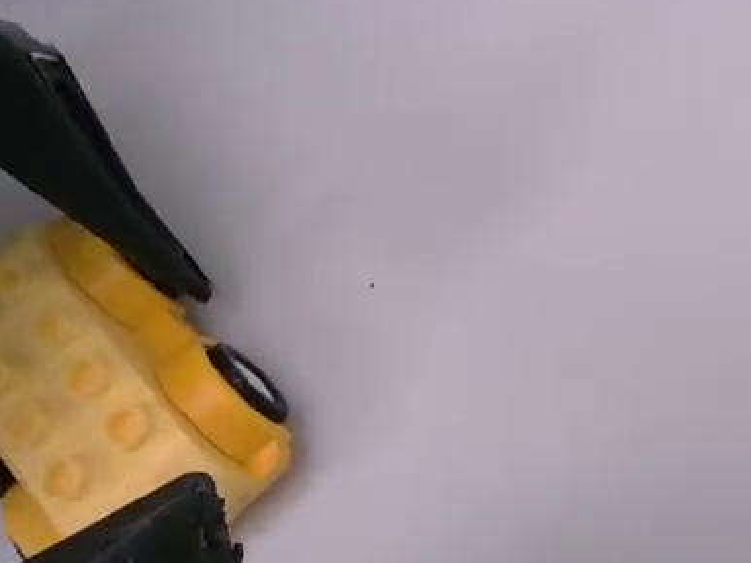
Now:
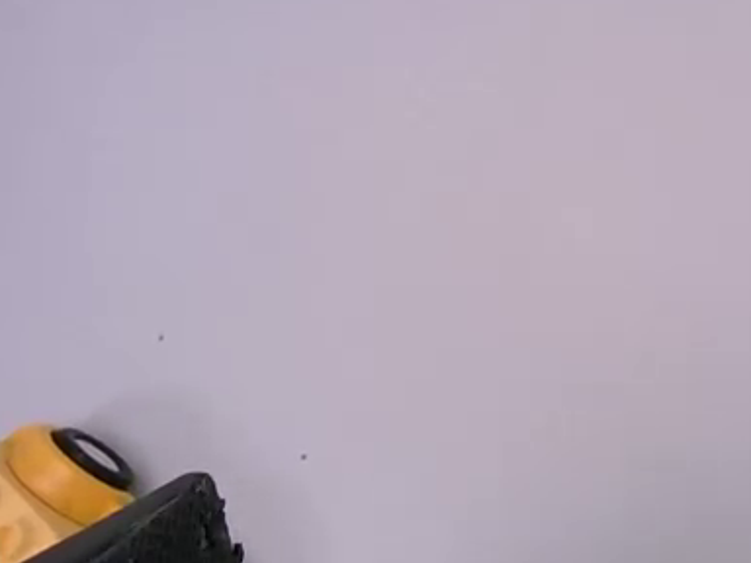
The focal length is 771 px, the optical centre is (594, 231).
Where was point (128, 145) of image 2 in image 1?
out of view
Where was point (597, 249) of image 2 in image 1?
[715, 103]
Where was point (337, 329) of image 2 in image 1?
[422, 154]
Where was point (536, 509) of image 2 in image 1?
[629, 368]
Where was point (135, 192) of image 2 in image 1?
out of view
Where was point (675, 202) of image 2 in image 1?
out of view
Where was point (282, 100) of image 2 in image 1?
out of view
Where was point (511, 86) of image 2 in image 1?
out of view
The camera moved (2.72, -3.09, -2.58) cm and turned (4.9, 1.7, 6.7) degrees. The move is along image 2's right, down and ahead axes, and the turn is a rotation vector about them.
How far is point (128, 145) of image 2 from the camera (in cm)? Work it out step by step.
Match in image 1: out of view, so can't triangulate
Depth by eye: about 30.2 cm
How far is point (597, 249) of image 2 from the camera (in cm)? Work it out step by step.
Match in image 1: (715, 103)
Lens distortion: small
Without the rotation = (715, 103) rotated by (-4.9, -1.7, -6.7) degrees = (679, 159)
Shift in y = 159 - 249 = -90 px
Pixels from centre = 159 - 231 = -72 px
Depth = (focal length * move down - pixels from centre * move ahead) / shift = (771 * (-3.09) - (-72) * (-2.58)) / (-90) = (-2382.39 - 185.76) / (-90) = -2568.15 / (-90) = 28.5 cm
